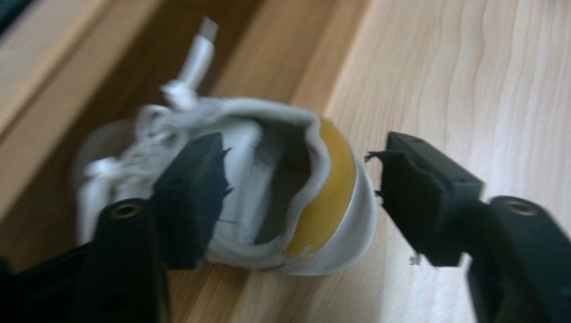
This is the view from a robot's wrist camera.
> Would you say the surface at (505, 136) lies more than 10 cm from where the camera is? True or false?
True.
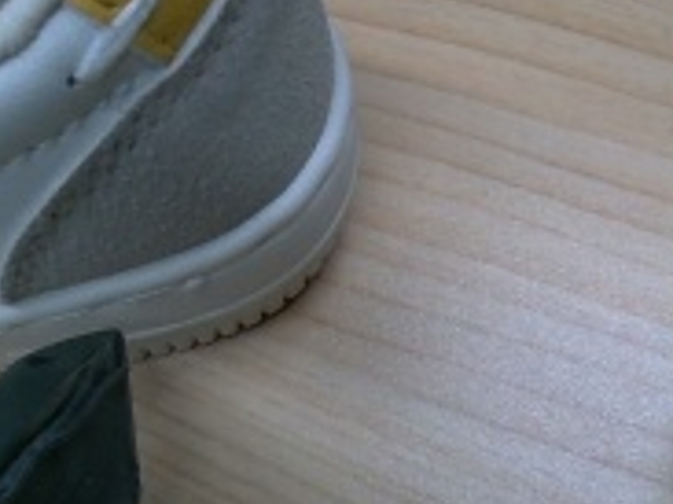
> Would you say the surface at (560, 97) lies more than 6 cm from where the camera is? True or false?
True.
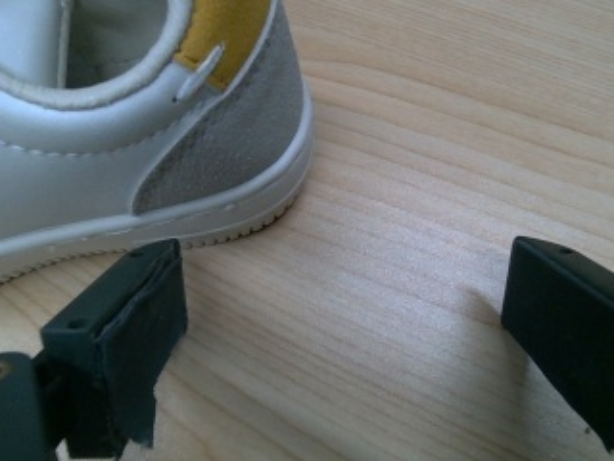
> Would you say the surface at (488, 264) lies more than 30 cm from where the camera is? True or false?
False.
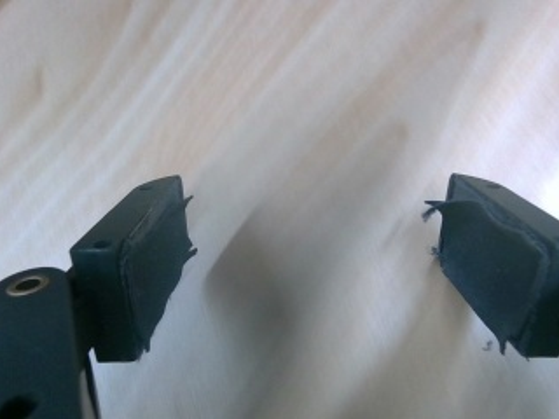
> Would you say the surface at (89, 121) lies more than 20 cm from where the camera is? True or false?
False.
